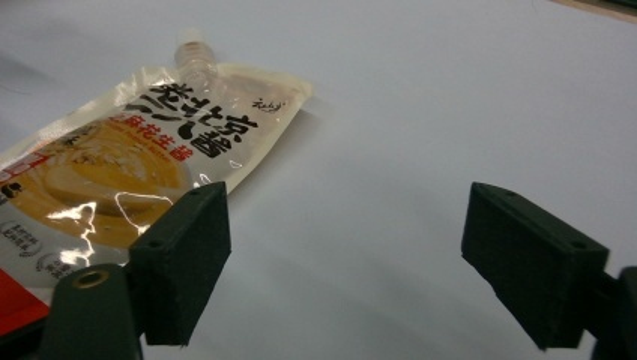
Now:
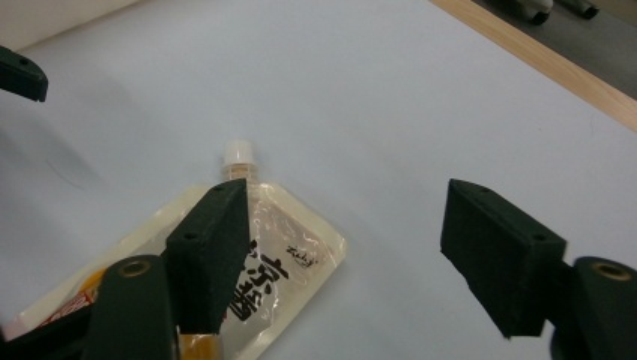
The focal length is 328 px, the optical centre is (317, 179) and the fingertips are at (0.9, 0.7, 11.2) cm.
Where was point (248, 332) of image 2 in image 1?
[219, 169]
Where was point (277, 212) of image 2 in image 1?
[237, 78]
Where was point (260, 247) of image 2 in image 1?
[224, 110]
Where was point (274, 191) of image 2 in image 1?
[232, 66]
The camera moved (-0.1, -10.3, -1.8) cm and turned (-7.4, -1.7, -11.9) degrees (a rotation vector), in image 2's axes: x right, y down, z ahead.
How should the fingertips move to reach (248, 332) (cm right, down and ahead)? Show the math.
Same point in image 1: (219, 169)
Lens distortion: small
Without the rotation = (219, 169) rotated by (7.4, 1.7, 11.9) degrees = (237, 107)
Shift in y = 107 − 332 = -225 px
Pixels from centre = 107 − 179 = -72 px
Depth = (focal length × move down − pixels from centre × move ahead) / shift = (328 × (-10.3) − (-72) × (-1.8)) / (-225) = (-3378.4 − 129.6) / (-225) = -3508 / (-225) = 15.6 cm
Right of the camera = (x − centre x) × depth / focal length = (248 − 317) × 15.6 / 328 = -3.3 cm
Down from the camera = (y − centre y) × depth / focal length = (332 − 179) × 15.6 / 328 = 7.3 cm
From the fingertips = (right, down, depth) − fingertips = (-3.3, 7.3, 15.6) − (0.9, 0.7, 11.2) = (-4.2, 6.6, 4.4) cm
If I closed now, would that point be between the fingertips? no
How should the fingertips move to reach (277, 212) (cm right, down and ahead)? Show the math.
Same point in image 1: (237, 78)
Lens distortion: small
Without the rotation = (237, 78) rotated by (7.4, 1.7, 11.9) degrees = (271, 16)
Shift in y = 16 − 212 = -196 px
Pixels from centre = 16 − 179 = -163 px
Depth = (focal length × move down − pixels from centre × move ahead) / shift = (328 × (-10.3) − (-163) × (-1.8)) / (-196) = (-3378.4 − 293.4) / (-196) = -3671.8 / (-196) = 18.7 cm
Right of the camera = (x − centre x) × depth / focal length = (277 − 317) × 18.7 / 328 = -2.3 cm
Down from the camera = (y − centre y) × depth / focal length = (212 − 179) × 18.7 / 328 = 1.9 cm
From the fingertips = (right, down, depth) − fingertips = (-2.3, 1.9, 18.7) − (0.9, 0.7, 11.2) = (-3.2, 1.2, 7.5) cm
If I closed now, would that point be between the fingertips? no
